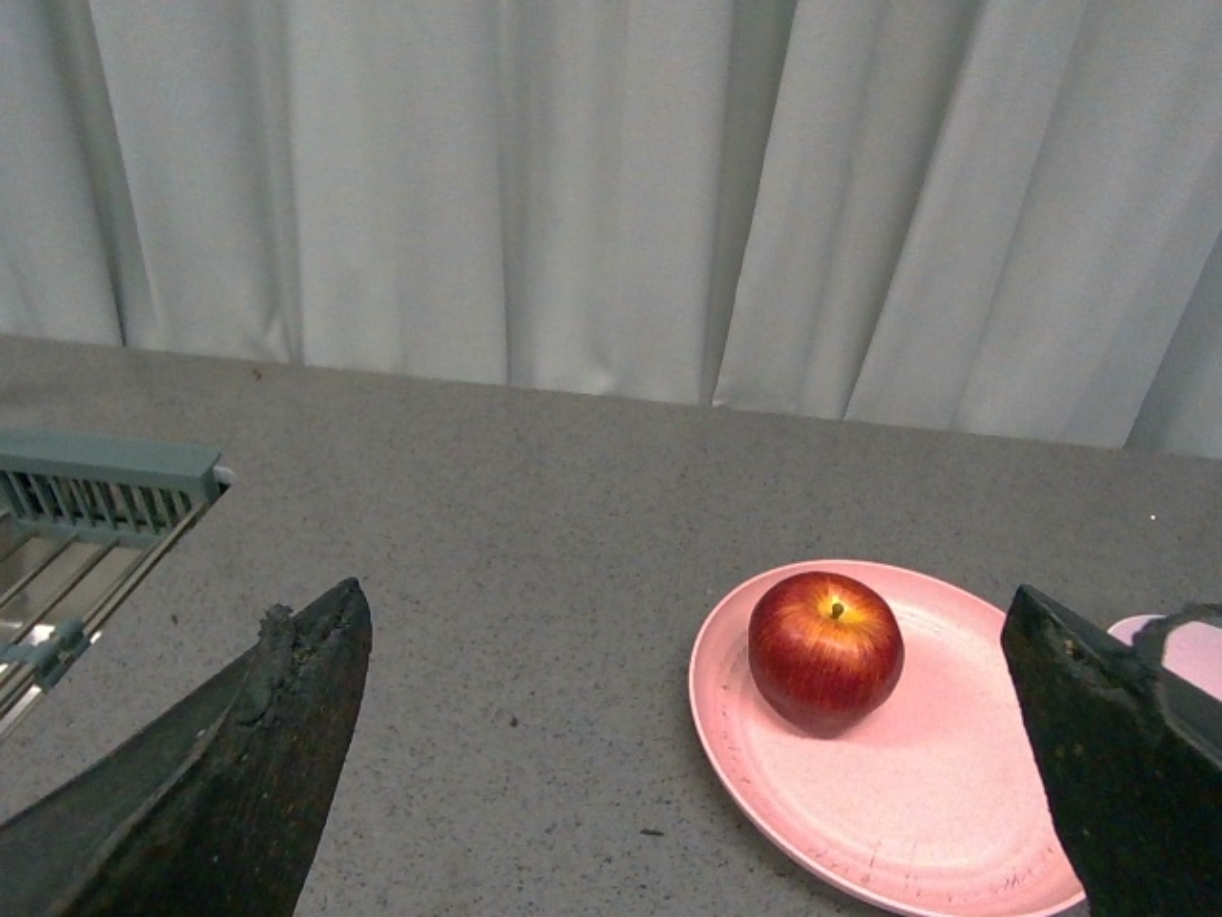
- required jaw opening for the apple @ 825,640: 78 mm
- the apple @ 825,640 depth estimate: 382 mm
